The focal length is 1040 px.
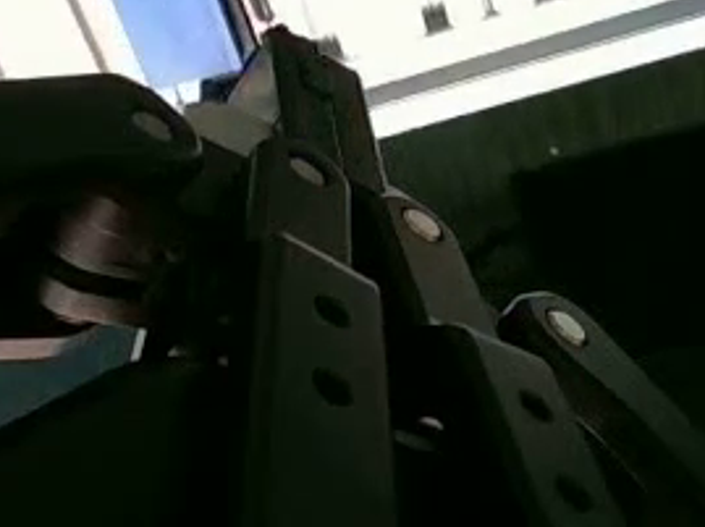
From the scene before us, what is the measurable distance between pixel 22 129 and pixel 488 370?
52mm

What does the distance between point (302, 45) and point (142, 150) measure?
0.061m

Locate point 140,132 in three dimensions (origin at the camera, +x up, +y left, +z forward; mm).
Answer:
(14, 23, 112)

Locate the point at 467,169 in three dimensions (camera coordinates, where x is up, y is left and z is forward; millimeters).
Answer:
(125, -148, 1383)

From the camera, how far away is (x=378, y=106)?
1.295 feet

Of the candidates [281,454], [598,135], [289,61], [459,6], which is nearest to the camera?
[281,454]

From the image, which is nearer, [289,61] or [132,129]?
[132,129]

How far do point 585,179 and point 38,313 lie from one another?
1.303 meters

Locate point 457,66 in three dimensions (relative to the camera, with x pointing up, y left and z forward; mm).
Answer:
(73, -38, 390)

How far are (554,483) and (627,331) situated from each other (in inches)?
44.28

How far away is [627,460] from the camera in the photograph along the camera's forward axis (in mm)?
115

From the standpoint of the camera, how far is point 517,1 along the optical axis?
373 millimetres

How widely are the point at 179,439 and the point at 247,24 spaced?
0.133 m

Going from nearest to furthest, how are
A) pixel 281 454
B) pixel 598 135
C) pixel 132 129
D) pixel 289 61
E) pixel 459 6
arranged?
1. pixel 281 454
2. pixel 132 129
3. pixel 289 61
4. pixel 459 6
5. pixel 598 135

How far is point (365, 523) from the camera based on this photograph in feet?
0.254

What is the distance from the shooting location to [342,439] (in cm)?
8.4

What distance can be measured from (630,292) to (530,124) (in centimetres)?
25.9

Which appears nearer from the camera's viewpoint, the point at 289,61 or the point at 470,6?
the point at 289,61

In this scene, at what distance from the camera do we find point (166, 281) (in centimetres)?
11.5

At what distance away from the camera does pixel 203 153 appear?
11.7 centimetres

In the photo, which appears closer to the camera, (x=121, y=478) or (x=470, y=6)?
(x=121, y=478)

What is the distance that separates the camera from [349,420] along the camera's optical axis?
0.086 metres

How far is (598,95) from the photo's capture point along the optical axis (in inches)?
52.32
